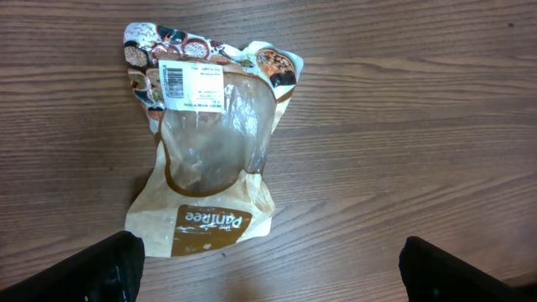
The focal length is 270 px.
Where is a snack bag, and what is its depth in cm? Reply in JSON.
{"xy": [213, 88], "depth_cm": 21.9}
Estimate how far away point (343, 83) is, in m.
0.30
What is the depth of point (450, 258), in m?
0.07
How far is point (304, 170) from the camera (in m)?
0.32
